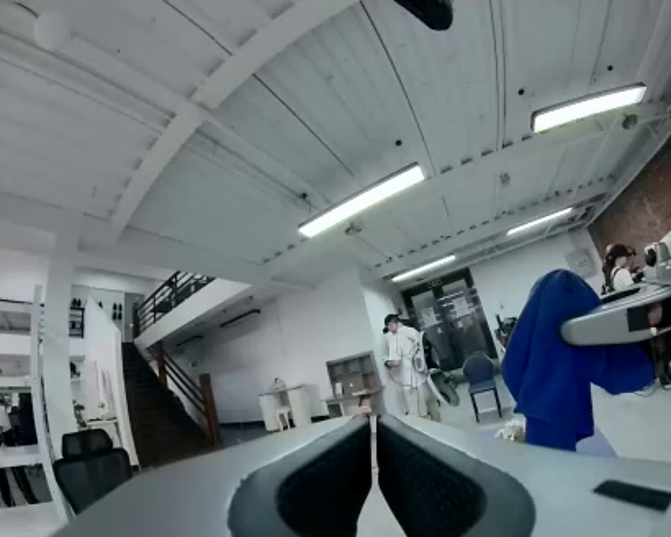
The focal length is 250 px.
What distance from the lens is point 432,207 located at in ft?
10.56

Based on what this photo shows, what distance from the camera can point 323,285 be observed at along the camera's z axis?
15.108ft

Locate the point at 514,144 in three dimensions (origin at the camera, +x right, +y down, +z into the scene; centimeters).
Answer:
(190.5, -143.3, 217.1)

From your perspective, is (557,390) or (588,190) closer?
(557,390)

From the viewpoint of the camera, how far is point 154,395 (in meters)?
4.24

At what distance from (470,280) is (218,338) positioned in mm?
6306

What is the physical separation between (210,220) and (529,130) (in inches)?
136.19

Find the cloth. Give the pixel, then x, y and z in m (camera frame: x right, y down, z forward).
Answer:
(557,359), at (0.190, 0.076, 0.152)

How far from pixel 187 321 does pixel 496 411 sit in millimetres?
5464

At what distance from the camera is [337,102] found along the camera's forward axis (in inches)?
63.42

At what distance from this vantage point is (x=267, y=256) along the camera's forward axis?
138.47 inches

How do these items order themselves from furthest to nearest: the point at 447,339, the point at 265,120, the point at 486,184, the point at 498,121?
the point at 447,339 > the point at 486,184 > the point at 498,121 > the point at 265,120

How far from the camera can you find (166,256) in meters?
2.54

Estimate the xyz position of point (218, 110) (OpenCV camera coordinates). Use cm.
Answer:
(-79.6, -105.3, 148.2)

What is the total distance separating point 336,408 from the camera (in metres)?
3.69

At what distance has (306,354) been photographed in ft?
14.63

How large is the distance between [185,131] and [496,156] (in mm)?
2853

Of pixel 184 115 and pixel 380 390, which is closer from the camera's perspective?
pixel 184 115
